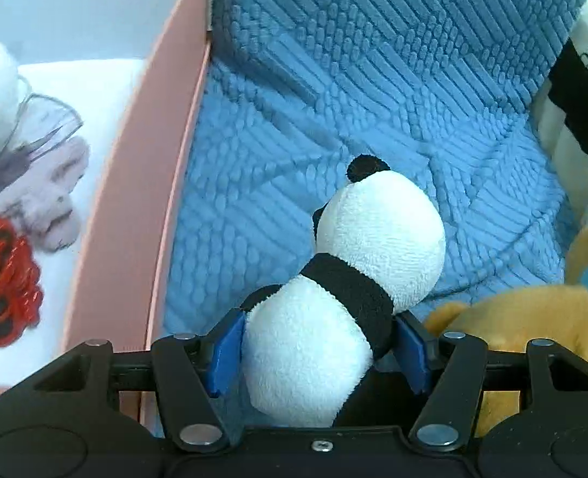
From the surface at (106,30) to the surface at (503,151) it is 41.7 centimeters.
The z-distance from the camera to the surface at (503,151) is 35.5 centimeters.
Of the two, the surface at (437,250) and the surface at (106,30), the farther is the surface at (106,30).
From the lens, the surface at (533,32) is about 32.9 centimeters away.
